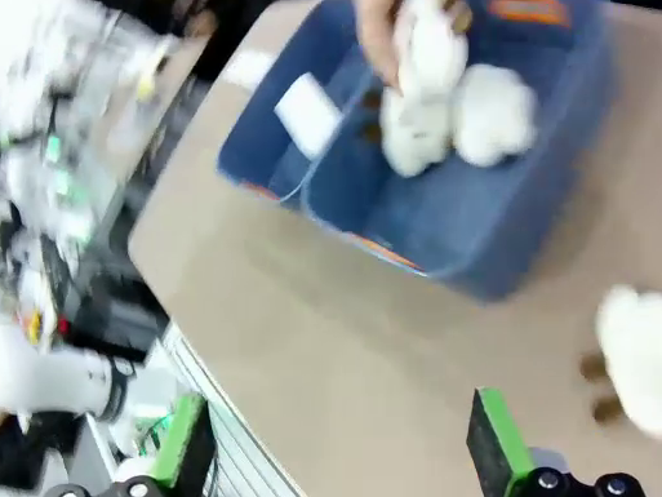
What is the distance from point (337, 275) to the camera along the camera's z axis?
0.496 meters

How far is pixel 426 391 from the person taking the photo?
377 mm

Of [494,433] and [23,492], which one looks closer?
[494,433]

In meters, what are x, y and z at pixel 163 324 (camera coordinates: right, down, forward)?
(-0.833, 0.371, 2.198)

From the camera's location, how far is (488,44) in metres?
0.454

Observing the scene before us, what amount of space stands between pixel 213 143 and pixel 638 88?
0.689 meters

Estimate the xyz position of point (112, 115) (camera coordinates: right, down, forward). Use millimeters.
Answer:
(-1067, -670, 2075)

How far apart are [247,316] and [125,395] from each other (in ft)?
1.330

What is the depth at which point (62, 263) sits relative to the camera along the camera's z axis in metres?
1.822

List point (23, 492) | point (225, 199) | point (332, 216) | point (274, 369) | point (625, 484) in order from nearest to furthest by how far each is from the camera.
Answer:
point (625, 484), point (332, 216), point (274, 369), point (225, 199), point (23, 492)

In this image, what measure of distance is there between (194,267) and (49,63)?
3.790 m

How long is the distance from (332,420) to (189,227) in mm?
461

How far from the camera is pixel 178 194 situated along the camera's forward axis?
847 mm

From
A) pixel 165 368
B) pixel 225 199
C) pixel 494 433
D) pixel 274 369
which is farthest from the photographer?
pixel 165 368

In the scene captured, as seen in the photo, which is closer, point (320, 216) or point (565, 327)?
point (565, 327)

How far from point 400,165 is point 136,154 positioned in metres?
1.462

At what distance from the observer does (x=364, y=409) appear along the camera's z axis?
410mm

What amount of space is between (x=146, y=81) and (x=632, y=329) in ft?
6.751

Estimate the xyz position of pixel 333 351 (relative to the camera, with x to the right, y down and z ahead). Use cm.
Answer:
(0.3, 10.3, 46.1)

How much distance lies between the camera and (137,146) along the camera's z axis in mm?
1643

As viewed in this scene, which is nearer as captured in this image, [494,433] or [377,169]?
[494,433]

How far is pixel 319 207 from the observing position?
16.98 inches

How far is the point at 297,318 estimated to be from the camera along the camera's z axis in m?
0.513
